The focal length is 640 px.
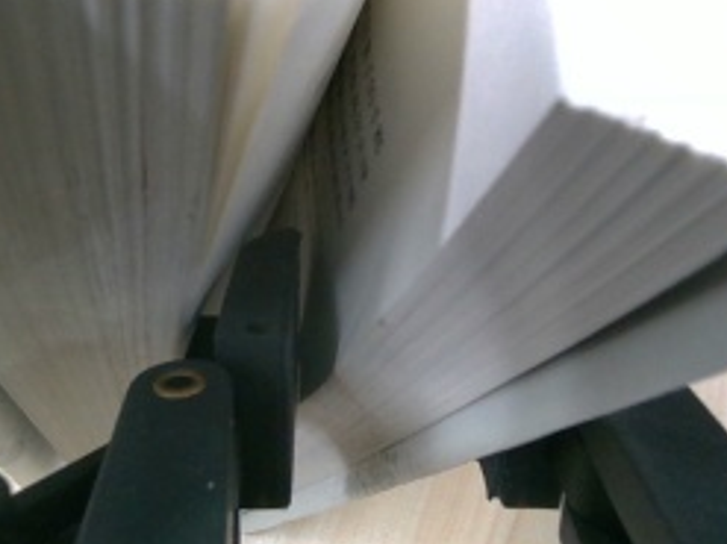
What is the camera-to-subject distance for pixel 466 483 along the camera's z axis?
21.2cm

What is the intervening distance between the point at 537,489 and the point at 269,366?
3.6 cm

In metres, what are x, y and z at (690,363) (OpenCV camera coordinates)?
(0.026, 0.007, 0.052)

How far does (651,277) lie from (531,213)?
0.035 ft

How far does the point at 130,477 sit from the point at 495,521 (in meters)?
0.174

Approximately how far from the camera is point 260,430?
7.7cm

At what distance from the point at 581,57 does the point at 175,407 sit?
50mm

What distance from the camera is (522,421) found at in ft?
0.234

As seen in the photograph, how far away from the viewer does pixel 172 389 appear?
0.069 meters

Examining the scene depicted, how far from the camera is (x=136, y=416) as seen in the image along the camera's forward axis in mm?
64

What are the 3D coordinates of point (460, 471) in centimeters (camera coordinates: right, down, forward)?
(3.1, 6.5, 21.4)

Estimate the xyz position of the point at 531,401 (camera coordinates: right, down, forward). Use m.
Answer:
(0.018, 0.014, 0.070)

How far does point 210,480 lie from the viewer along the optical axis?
0.185ft

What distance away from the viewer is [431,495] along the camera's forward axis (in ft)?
0.694

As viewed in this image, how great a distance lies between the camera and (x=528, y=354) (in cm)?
6.5

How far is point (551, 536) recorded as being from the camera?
0.670 feet
